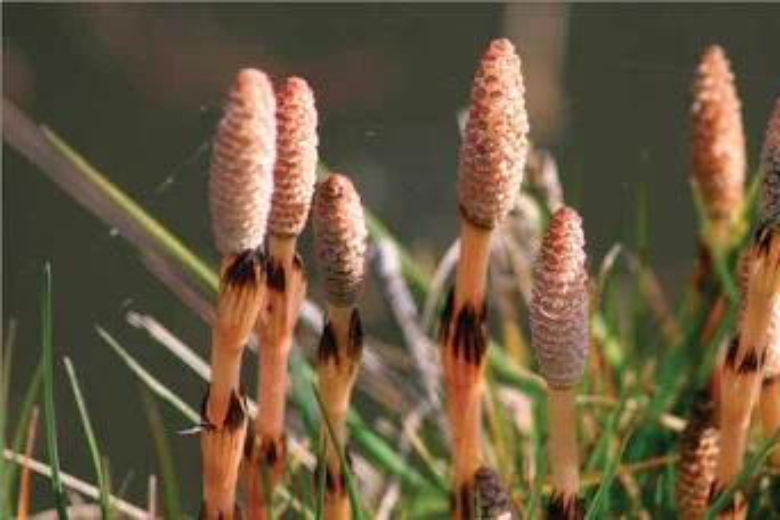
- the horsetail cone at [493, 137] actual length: 2.9 cm
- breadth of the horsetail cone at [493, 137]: 1.0 cm
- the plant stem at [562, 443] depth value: 53.5 cm
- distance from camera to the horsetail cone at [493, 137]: 50.6 cm
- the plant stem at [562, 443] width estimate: 0.4 cm
